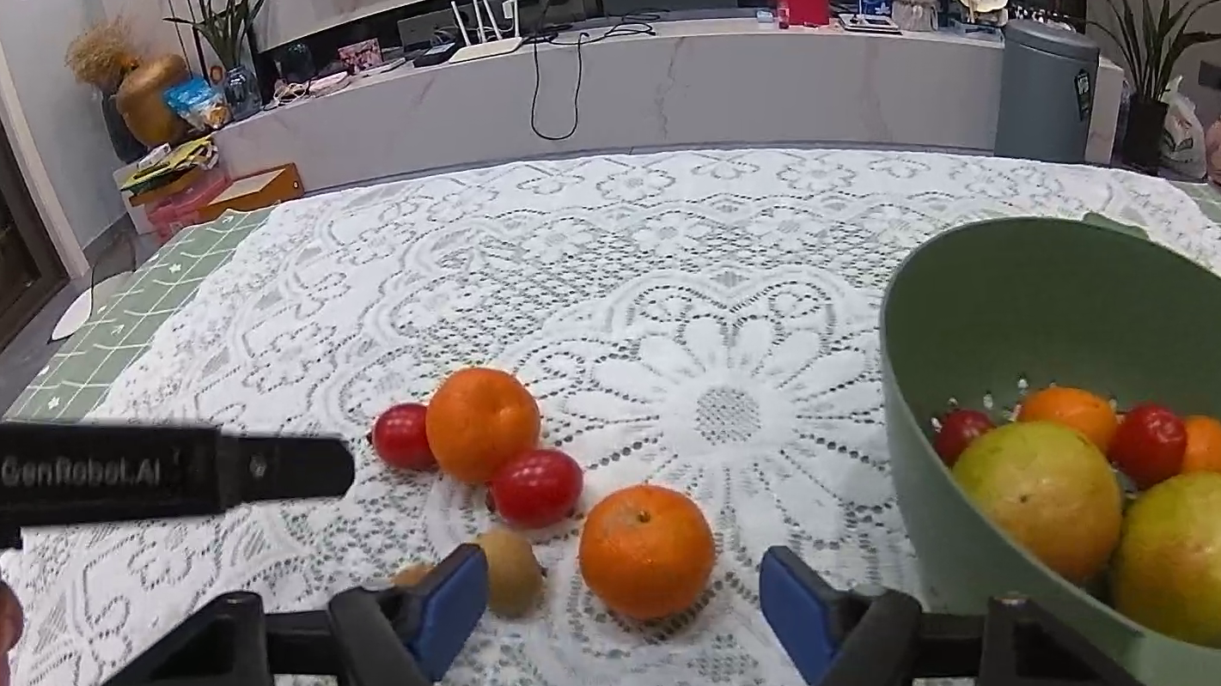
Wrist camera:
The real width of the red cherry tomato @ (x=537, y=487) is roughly 35 millimetres.
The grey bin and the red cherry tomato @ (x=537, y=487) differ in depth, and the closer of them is the red cherry tomato.
